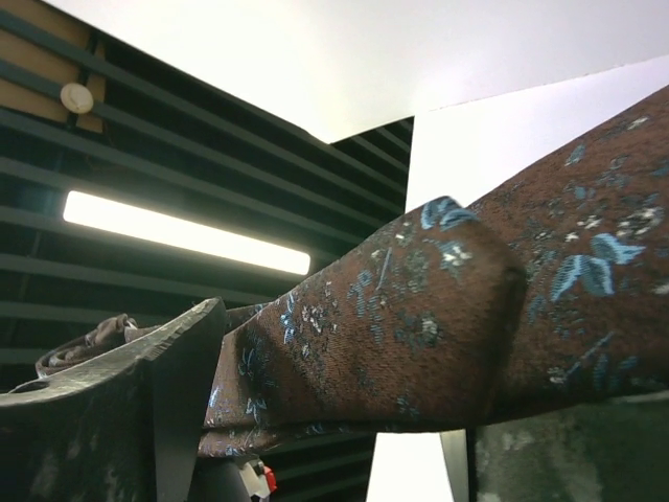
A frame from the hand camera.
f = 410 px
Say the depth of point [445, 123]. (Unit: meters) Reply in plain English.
Roughly 0.91 m.

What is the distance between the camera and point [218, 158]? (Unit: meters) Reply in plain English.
1.83 m or so.

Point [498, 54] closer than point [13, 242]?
Yes.

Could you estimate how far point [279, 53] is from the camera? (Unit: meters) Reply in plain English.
The camera is 0.75 m from point [279, 53].

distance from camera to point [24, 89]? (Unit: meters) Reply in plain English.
Estimated at 1.45 m.

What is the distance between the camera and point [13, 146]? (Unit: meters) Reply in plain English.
About 1.44 m from the camera.

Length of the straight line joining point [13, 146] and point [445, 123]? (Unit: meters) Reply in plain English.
approx 1.50 m

